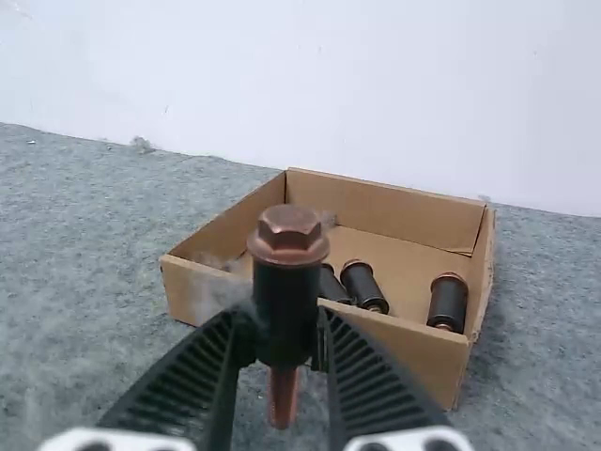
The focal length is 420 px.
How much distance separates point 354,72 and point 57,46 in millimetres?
378

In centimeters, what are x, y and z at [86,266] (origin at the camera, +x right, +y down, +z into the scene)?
(-15.3, 2.8, 29.3)

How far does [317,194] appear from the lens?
1.092 feet

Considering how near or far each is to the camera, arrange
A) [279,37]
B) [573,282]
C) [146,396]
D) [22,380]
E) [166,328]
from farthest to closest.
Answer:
[279,37] → [573,282] → [166,328] → [22,380] → [146,396]

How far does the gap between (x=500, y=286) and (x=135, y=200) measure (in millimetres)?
312

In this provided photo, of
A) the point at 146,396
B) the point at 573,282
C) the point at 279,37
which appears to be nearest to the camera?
the point at 146,396

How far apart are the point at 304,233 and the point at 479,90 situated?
328mm

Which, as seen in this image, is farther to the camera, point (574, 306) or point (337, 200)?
point (337, 200)

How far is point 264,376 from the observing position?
199 mm

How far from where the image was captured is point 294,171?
13.06 inches

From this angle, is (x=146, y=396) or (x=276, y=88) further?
(x=276, y=88)

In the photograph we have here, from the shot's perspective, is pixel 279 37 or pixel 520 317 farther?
pixel 279 37

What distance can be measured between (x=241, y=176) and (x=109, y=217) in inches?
5.66

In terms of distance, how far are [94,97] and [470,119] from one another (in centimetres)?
44.5

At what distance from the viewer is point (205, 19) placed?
0.433m

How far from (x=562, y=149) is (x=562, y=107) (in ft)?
0.119

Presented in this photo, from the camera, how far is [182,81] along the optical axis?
474 mm

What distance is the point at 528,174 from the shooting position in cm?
38.4

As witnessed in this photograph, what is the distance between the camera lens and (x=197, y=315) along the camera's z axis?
22.6 centimetres

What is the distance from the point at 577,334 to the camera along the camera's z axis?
235 millimetres

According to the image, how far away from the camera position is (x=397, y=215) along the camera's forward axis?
12.37 inches

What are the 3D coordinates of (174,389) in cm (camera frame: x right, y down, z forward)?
(-2.8, 3.3, 8.7)

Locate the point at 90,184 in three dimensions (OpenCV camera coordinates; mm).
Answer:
(-218, -41, 422)
